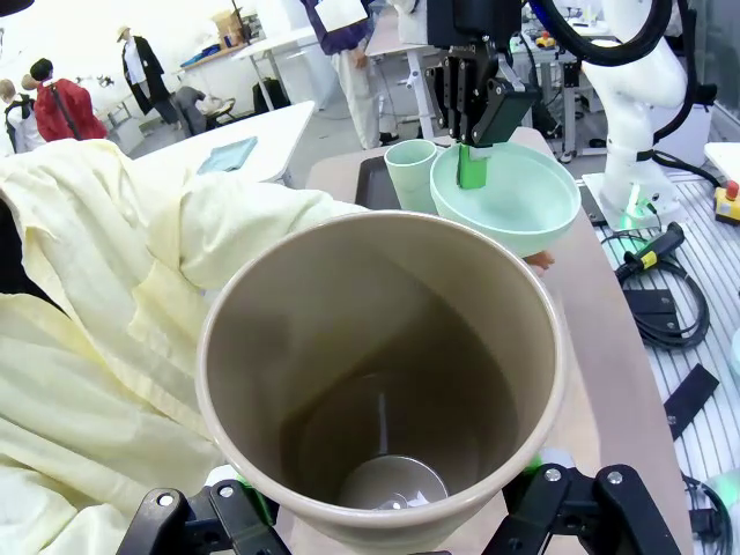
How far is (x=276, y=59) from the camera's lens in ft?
11.821

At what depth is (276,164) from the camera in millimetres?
1183

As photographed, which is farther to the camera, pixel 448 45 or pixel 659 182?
pixel 659 182

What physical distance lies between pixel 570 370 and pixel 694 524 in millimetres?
318

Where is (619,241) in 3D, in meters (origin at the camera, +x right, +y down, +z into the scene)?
(0.568, -0.098, 0.831)

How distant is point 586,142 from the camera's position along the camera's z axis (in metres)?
2.462

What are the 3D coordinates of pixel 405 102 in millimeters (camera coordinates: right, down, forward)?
(331, -1616, 3487)

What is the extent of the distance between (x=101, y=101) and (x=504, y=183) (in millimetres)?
6283

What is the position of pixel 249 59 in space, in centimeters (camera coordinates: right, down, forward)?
(-119.4, -225.8, 369.2)

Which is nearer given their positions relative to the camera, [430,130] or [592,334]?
[592,334]

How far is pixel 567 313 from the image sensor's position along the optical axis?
57.2 centimetres

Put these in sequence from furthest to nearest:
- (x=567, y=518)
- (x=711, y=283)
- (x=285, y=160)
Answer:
(x=285, y=160), (x=711, y=283), (x=567, y=518)

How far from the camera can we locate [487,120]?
0.916 ft

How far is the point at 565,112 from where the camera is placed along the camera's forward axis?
210.0 centimetres

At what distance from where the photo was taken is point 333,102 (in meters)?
3.994

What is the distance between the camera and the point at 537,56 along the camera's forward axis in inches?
74.60

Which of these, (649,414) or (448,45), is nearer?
(448,45)

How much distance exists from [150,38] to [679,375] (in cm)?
588.4

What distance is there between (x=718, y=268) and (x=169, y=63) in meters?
5.795

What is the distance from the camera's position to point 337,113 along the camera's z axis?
375.0 cm

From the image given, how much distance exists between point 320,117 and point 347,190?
3159 mm

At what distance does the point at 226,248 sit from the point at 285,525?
34.3 cm

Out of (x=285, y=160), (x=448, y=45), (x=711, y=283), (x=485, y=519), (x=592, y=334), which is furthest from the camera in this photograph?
(x=285, y=160)
